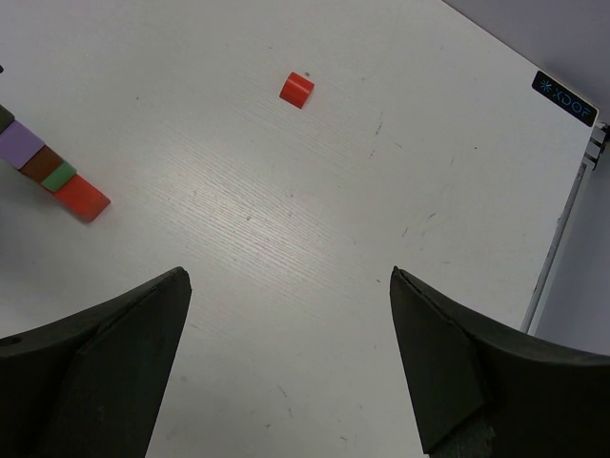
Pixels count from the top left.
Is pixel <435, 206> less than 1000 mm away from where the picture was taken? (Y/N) Y
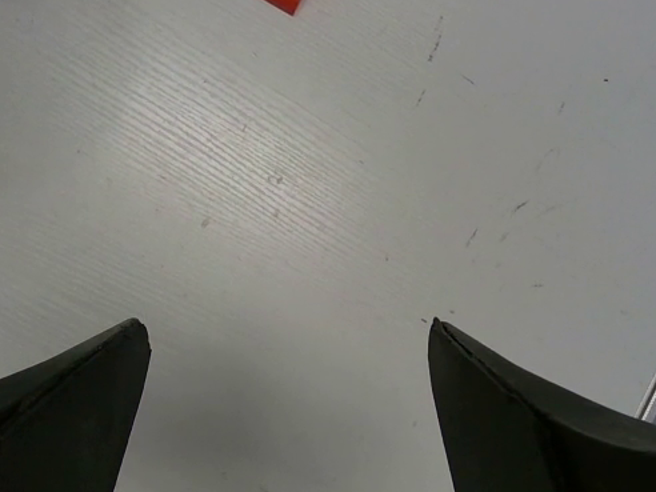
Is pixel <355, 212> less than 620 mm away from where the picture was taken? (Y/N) Y
